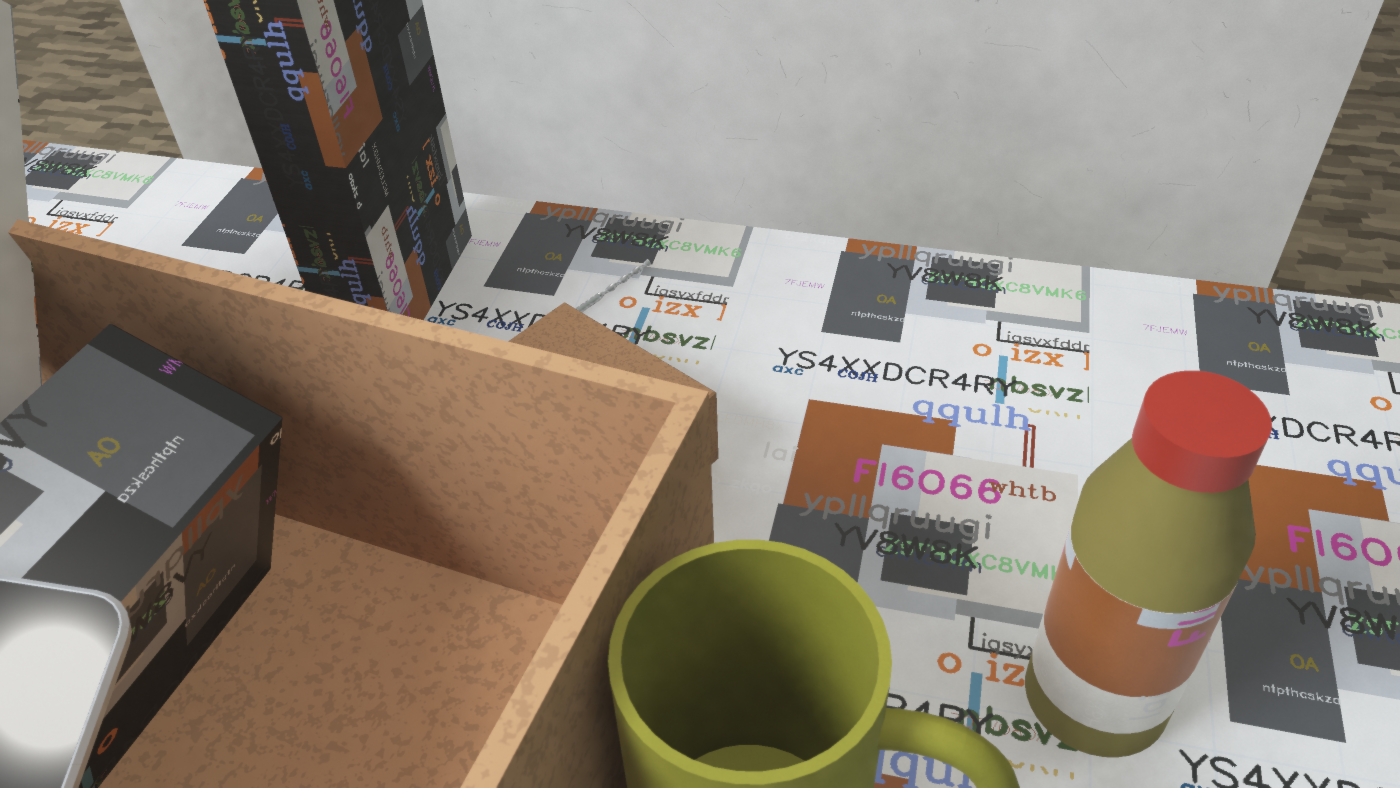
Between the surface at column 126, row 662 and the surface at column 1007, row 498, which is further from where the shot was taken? The surface at column 1007, row 498
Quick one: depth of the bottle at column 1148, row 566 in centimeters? 30.1 cm
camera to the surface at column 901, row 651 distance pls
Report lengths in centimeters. 39.3 cm
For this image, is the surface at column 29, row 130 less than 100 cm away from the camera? No
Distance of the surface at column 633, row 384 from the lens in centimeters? 31.7 cm
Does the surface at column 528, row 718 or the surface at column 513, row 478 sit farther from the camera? The surface at column 513, row 478
